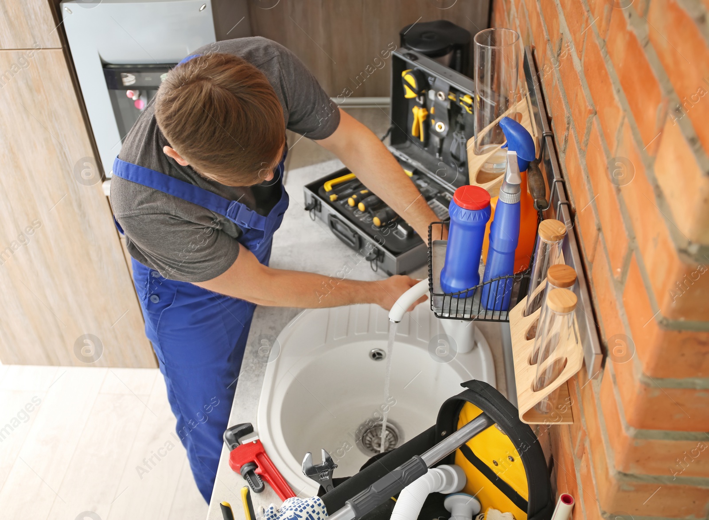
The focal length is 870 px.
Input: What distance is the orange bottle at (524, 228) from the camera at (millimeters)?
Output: Around 1343 mm
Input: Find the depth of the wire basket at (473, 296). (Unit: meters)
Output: Around 1.359 m
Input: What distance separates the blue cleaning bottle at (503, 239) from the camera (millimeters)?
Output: Around 1285 mm
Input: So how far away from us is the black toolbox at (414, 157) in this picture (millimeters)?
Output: Around 2158 mm
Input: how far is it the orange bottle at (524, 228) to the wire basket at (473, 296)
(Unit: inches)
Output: Around 5.2 in
